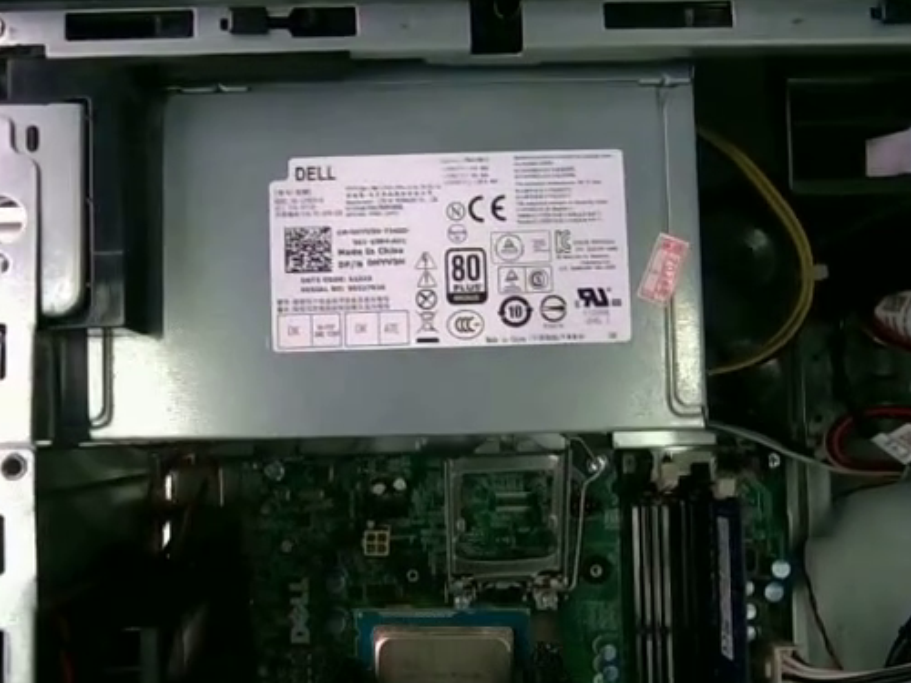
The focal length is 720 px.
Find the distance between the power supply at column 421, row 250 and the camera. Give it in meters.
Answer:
0.157 m
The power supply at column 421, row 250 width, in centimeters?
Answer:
7.9 cm
